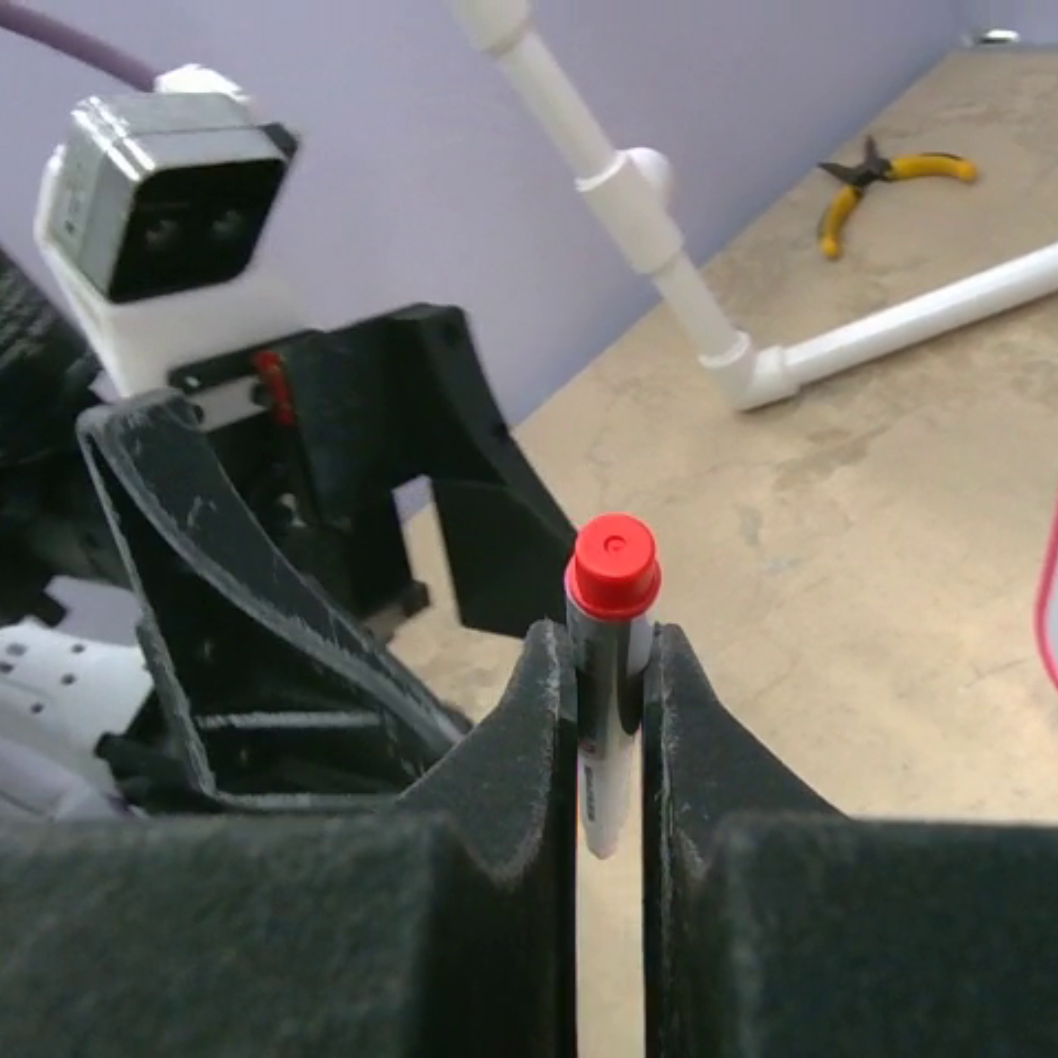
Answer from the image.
### Hey, how wide's the red cap, in centimetres?
1.0 centimeters

